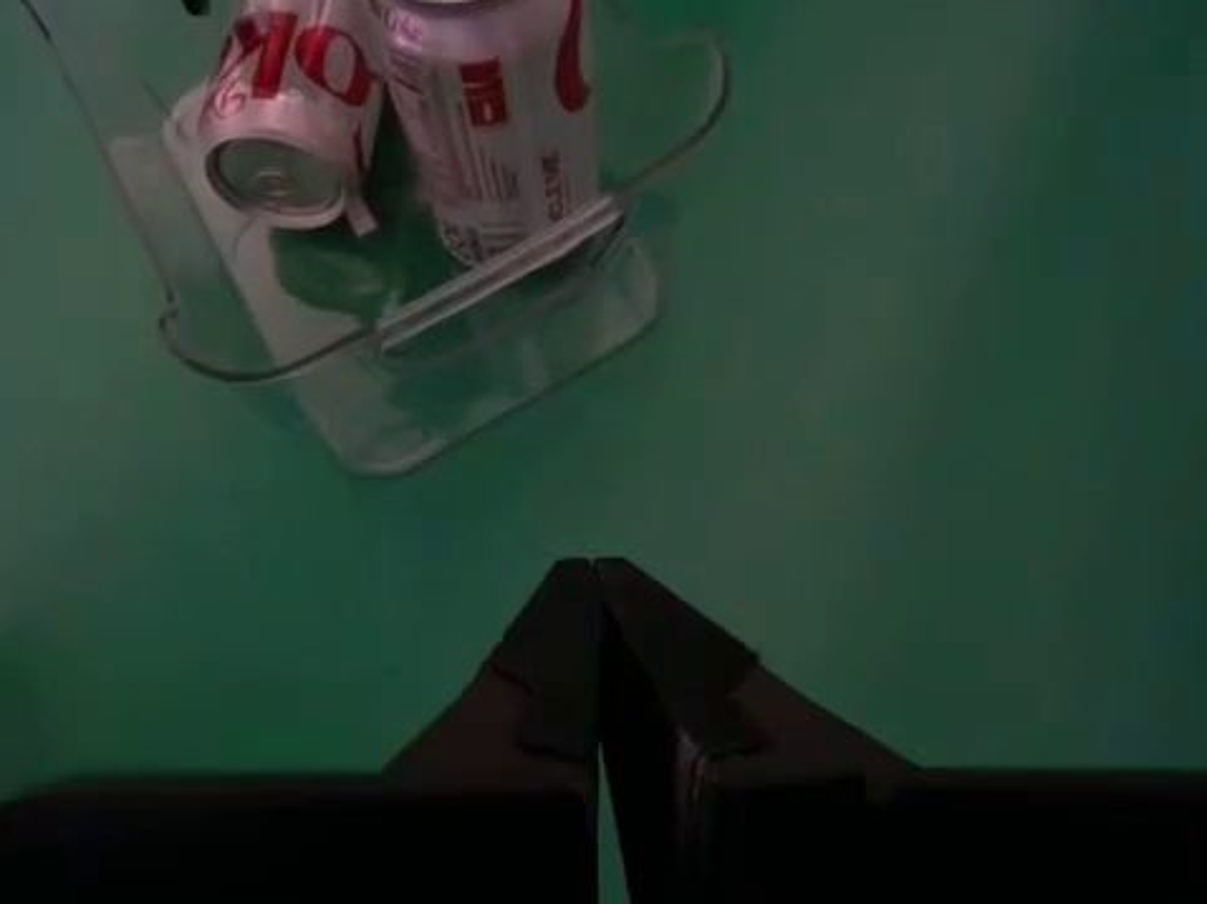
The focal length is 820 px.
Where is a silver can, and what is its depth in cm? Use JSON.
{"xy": [488, 54], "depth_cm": 22.0}
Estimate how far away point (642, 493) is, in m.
0.30
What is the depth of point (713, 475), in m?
0.29
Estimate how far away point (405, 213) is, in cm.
35.2
